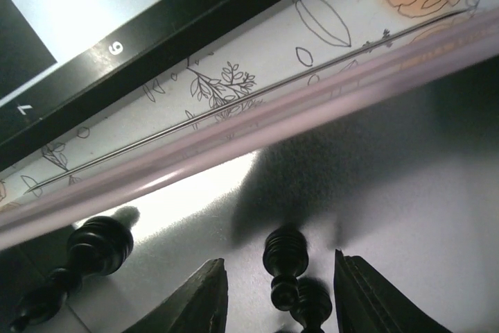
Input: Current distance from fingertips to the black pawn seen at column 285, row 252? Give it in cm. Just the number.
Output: 0.9
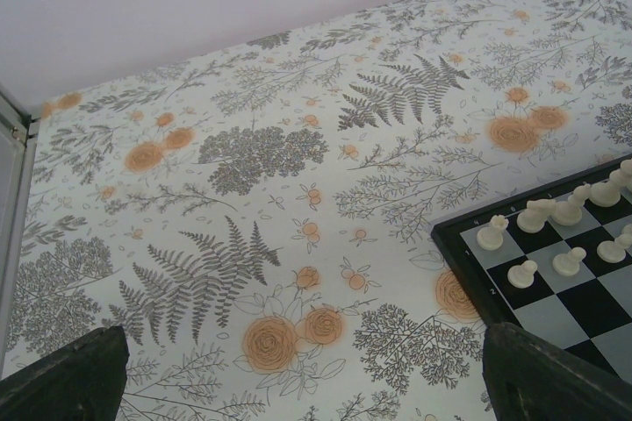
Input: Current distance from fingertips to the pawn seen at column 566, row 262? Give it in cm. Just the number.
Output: 24.6
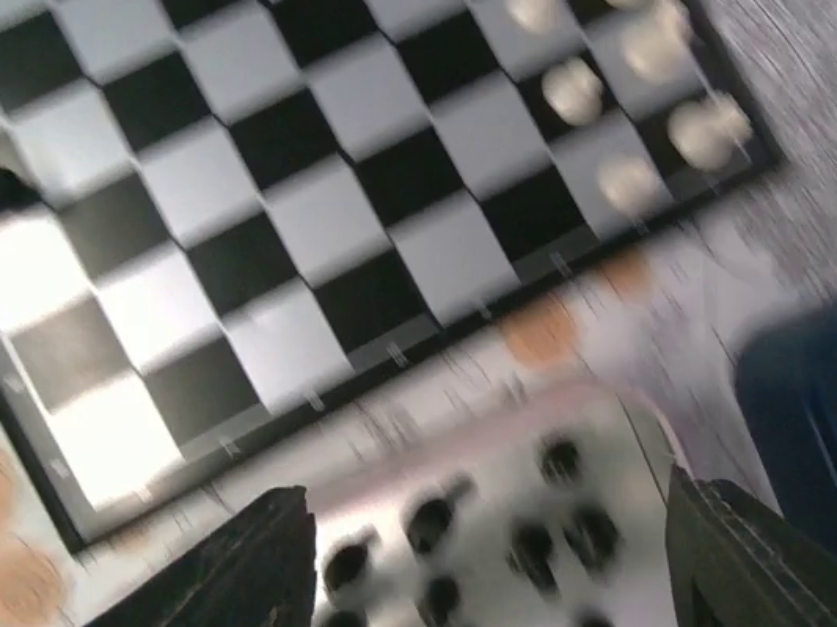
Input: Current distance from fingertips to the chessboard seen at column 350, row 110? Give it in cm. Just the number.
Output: 17.5
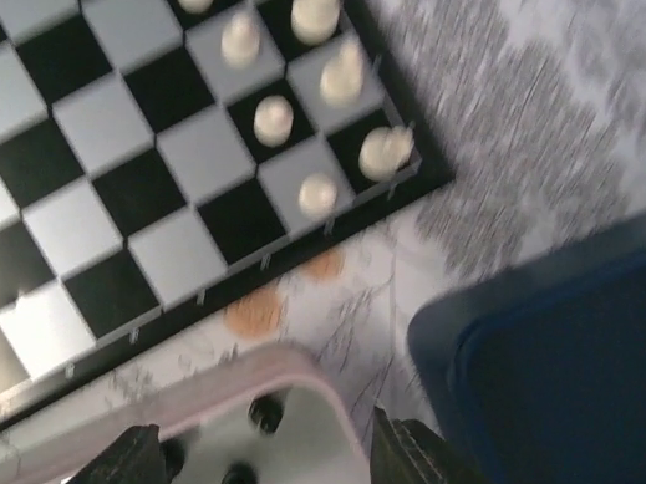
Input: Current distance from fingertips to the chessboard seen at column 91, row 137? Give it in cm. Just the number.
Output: 17.2
